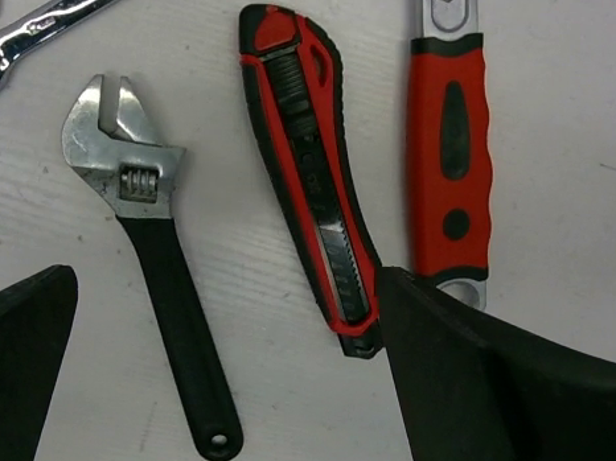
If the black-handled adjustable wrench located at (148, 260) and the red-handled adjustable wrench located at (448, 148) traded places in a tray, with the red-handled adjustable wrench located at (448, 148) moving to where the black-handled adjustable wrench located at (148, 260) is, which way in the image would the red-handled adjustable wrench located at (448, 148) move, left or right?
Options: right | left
left
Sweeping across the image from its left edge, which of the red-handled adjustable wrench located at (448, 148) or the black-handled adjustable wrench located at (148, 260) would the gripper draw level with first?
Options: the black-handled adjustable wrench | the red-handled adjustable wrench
the black-handled adjustable wrench
